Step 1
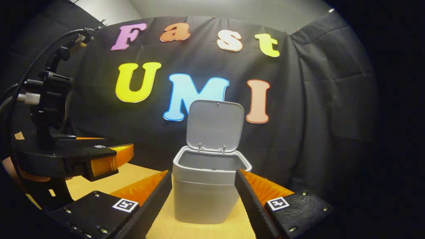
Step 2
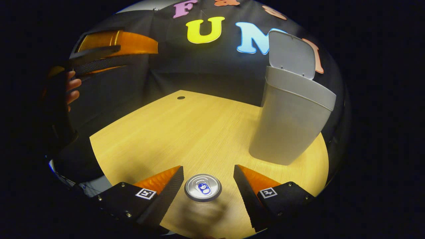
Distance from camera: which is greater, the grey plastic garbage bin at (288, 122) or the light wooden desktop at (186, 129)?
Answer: the light wooden desktop
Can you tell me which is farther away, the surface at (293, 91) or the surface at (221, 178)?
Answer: the surface at (221, 178)
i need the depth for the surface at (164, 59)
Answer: 66.2 cm
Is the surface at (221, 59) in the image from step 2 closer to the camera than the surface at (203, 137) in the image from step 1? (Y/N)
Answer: N
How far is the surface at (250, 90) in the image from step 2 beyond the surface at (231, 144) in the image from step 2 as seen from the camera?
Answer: 24.8 cm
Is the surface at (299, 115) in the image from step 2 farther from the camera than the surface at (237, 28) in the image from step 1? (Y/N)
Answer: N
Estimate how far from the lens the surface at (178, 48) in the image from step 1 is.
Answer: 69.1 cm
